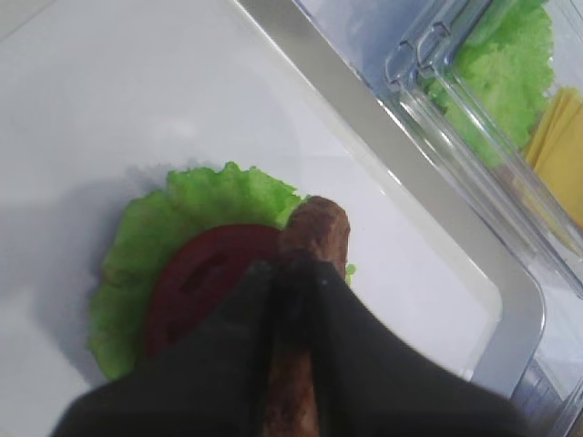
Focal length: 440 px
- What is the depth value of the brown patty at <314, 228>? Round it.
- The depth is 5 inches.
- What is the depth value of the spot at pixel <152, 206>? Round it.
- The depth is 7 inches.
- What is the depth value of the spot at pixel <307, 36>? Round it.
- The depth is 9 inches.
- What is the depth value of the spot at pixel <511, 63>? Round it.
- The depth is 10 inches.
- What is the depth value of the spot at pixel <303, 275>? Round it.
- The depth is 4 inches.
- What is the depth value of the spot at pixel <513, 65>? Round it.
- The depth is 10 inches.
